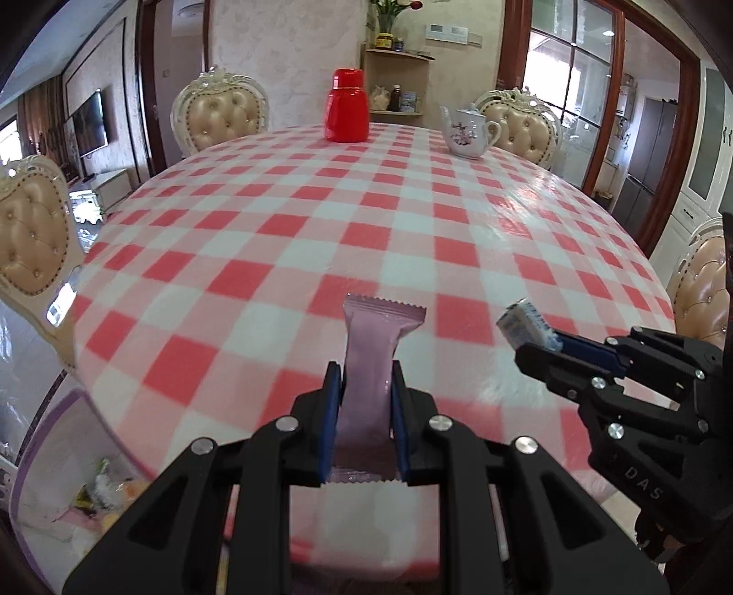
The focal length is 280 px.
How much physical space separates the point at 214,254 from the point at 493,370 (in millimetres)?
319

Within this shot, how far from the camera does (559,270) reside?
0.325 metres

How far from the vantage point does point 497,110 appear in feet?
3.891

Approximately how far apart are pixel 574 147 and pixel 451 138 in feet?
5.295

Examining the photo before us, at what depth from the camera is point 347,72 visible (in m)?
0.601

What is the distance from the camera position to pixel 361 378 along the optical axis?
0.110m

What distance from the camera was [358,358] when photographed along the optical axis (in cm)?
11.6

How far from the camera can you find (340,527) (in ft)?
0.402

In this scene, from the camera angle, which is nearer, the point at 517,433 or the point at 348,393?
the point at 348,393

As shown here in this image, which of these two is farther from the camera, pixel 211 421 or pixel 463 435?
pixel 211 421

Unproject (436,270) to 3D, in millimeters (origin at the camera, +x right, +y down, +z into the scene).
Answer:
(77, -34, 300)

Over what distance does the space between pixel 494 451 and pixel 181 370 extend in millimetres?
220

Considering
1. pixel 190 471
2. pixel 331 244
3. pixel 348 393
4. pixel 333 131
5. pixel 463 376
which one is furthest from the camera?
pixel 333 131

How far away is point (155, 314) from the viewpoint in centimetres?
22.6

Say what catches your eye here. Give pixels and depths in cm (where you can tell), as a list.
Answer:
- red flask [347, 106]: 65.7 cm
- purple-rimmed container [60, 458]
- checked table [367, 220]: 37.3 cm
- white teapot [467, 132]: 65.2 cm
- pink snack packet [374, 362]: 11.4 cm

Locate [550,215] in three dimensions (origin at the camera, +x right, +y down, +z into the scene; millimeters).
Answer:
(383, -178, 474)

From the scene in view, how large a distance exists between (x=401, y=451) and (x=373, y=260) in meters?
0.248

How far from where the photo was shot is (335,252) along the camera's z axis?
311 millimetres
